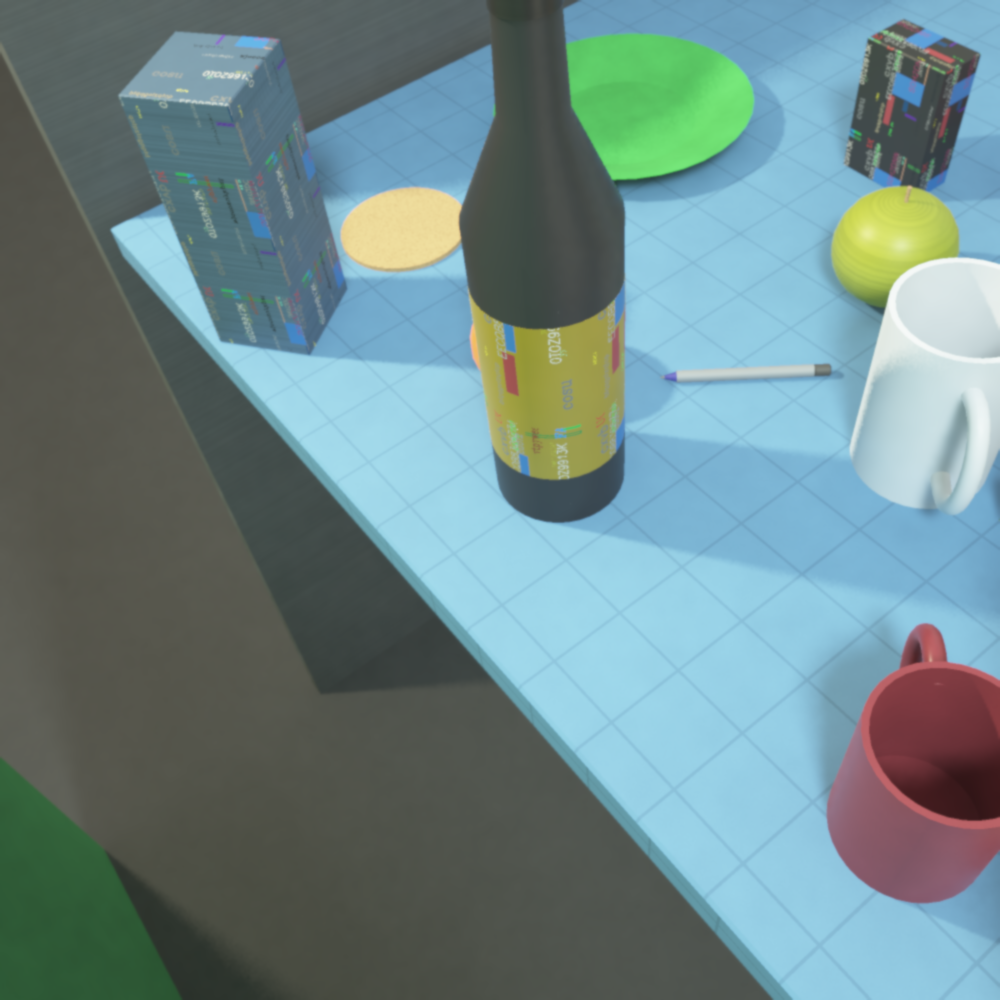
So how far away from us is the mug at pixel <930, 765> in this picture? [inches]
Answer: 19.2 in.
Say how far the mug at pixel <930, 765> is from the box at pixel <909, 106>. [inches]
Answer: roughly 17.6 in
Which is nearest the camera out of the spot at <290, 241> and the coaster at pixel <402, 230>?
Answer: The spot at <290, 241> is closer to the camera.
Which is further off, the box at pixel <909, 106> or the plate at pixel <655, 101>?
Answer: I think the plate.
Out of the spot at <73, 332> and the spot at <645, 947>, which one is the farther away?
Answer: The spot at <73, 332>.
